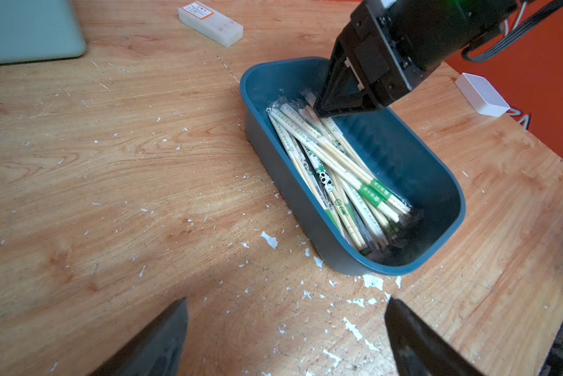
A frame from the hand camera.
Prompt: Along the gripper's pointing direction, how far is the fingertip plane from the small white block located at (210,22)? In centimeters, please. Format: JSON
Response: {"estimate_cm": 36.9}

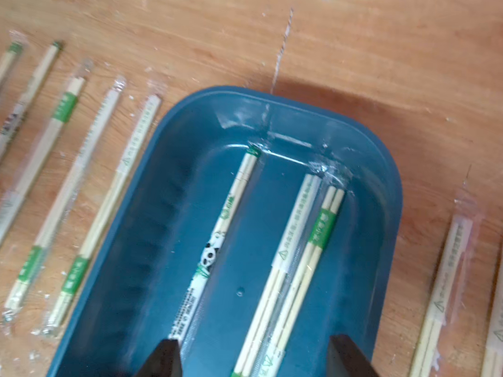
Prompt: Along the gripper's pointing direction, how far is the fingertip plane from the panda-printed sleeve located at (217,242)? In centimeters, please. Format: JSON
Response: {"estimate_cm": 13.4}

